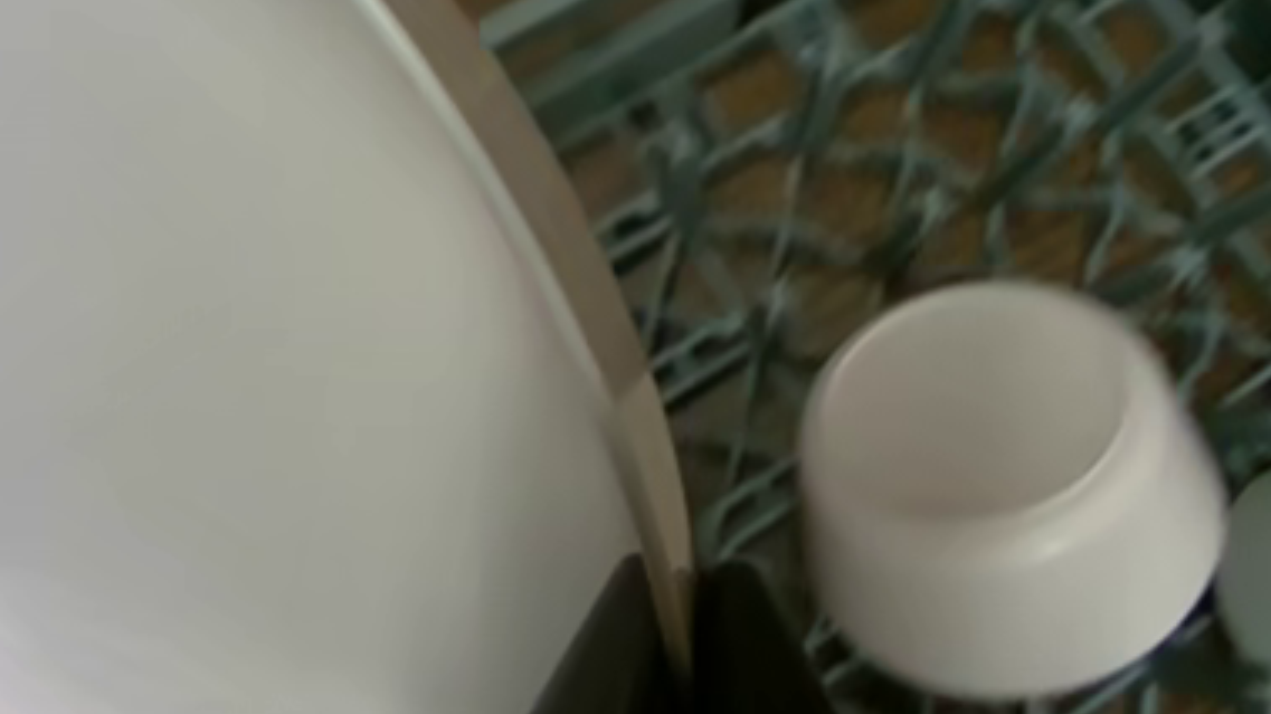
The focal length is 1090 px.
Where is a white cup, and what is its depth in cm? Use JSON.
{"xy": [1011, 487], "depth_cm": 26.7}
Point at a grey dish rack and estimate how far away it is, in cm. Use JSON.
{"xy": [1041, 38], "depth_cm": 40.6}
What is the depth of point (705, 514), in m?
0.367
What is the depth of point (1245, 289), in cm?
38.3
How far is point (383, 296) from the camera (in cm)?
11.8
